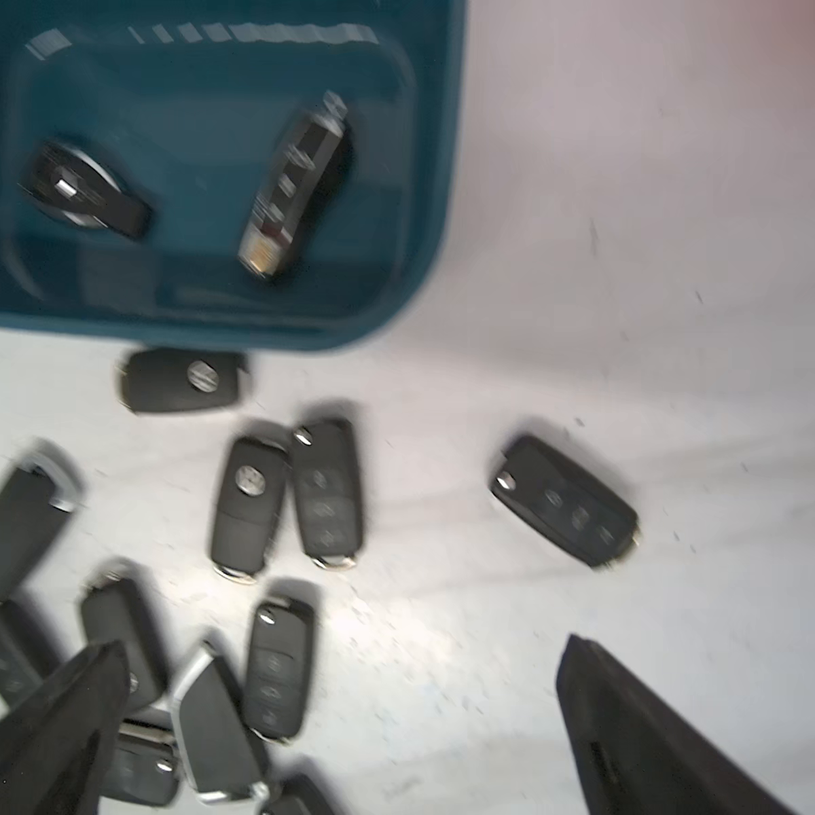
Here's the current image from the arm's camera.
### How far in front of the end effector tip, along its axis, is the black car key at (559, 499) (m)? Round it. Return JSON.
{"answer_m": 0.10}

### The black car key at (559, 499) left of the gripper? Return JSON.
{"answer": false}

